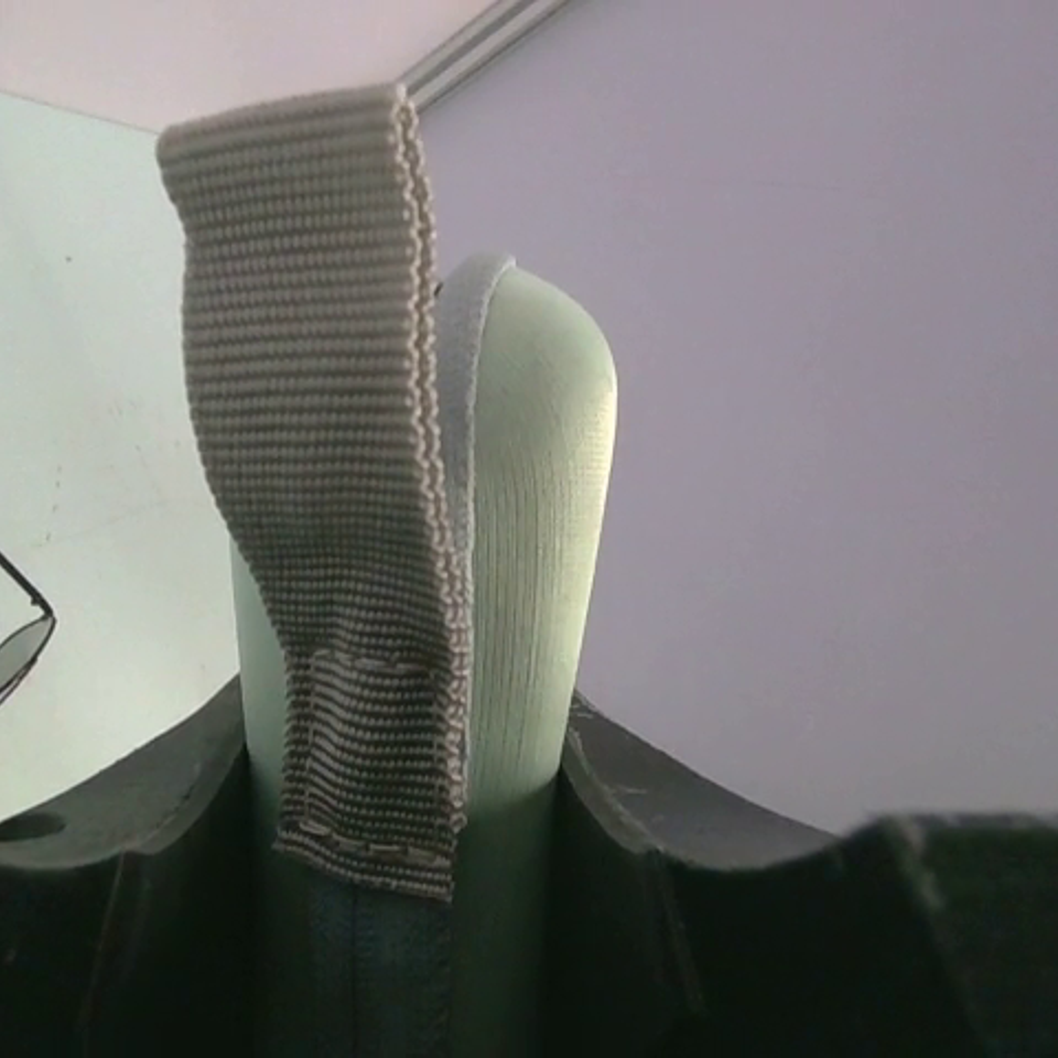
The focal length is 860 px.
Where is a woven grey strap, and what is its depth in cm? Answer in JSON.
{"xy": [300, 197], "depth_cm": 7.0}
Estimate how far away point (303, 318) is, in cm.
7.3
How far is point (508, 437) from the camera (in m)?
0.083
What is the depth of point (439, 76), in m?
0.752
